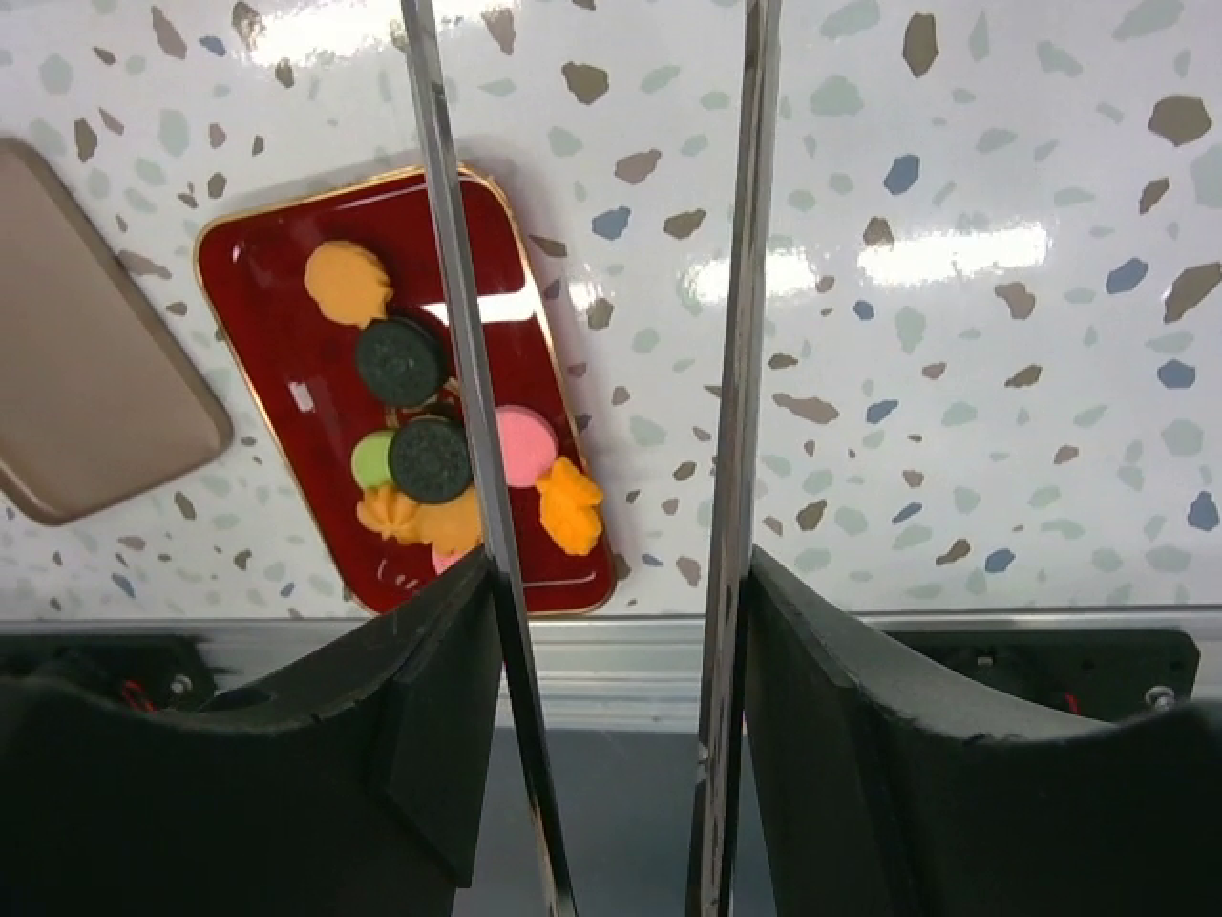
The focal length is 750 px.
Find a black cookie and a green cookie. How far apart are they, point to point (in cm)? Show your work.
Black cookie: at (430, 463), depth ≈ 38.4 cm
Green cookie: at (371, 457), depth ≈ 40.4 cm
Offset in the image plane ≈ 3.7 cm
Depth offset = 40.4 - 38.4 = 2.0 cm
Total distance = √(offset in the image plane² + depth offset²) = √(3.7² + 2.0²) = 4.2 cm
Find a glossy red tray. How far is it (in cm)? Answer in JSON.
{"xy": [294, 354], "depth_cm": 39.1}
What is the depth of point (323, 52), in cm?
31.7
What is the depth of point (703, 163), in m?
0.311
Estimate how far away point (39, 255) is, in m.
0.391
